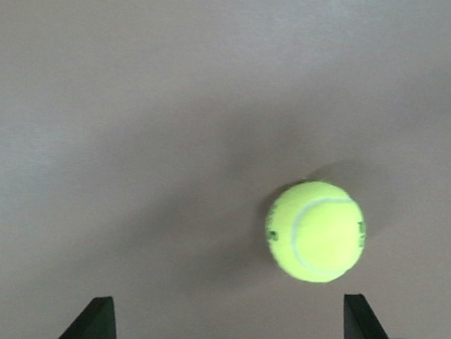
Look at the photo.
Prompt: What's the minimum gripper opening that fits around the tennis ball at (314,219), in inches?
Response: About 2.6 in.

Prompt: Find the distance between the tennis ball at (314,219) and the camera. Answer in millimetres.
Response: 248 mm or so.

